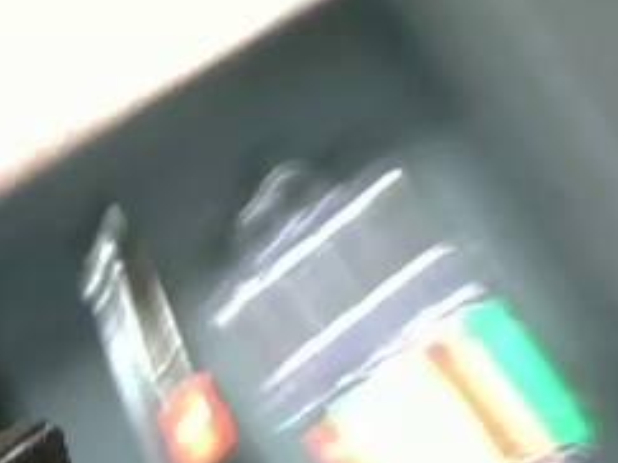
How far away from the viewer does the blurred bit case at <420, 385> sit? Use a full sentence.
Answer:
The distance from the camera to the blurred bit case at <420, 385> is 0.273 m.
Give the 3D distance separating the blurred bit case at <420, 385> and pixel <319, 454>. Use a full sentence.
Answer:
The vector from the blurred bit case at <420, 385> to pixel <319, 454> has a length of 0.039 m.
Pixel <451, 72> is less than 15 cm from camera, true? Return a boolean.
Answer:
false
